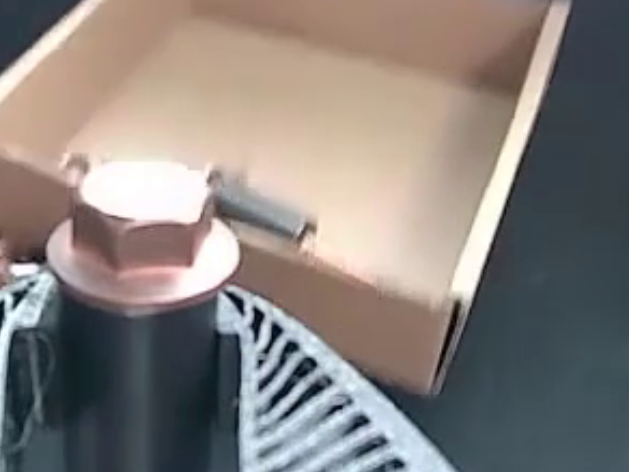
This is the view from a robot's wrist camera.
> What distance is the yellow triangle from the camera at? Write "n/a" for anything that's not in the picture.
n/a
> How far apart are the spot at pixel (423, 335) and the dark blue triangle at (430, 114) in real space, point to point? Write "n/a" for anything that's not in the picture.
n/a
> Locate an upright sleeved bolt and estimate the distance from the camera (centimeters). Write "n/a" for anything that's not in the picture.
(138, 391), 11.7 cm
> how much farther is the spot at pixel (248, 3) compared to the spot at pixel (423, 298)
Just about 14.0 cm.
